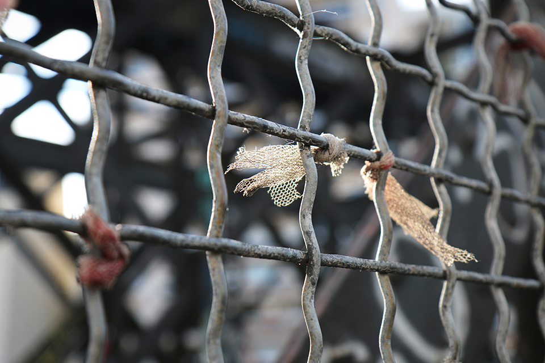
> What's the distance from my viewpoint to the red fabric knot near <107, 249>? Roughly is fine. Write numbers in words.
Thirty-four centimetres
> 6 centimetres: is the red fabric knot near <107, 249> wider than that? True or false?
False
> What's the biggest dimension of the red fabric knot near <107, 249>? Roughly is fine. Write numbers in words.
Four centimetres
